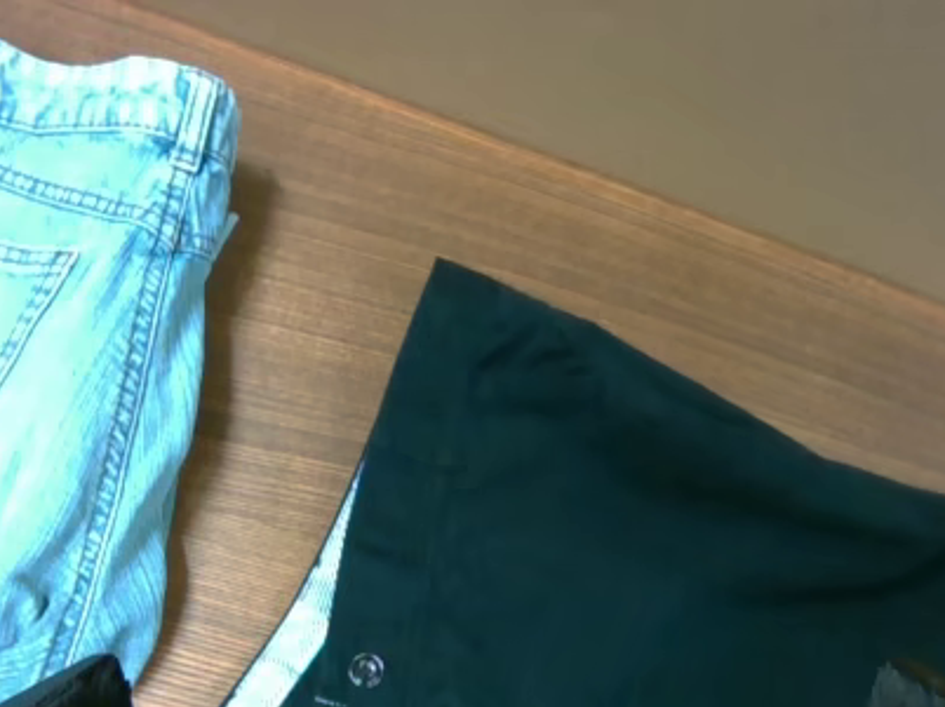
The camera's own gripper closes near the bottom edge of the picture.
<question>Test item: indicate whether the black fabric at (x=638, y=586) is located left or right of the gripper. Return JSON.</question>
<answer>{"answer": "right"}</answer>
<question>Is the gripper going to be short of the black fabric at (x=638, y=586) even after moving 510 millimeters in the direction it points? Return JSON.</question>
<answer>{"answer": false}</answer>
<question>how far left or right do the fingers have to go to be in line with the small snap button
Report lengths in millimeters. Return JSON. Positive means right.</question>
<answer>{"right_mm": -63}</answer>
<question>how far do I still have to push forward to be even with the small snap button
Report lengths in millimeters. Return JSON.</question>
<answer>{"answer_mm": 193}</answer>
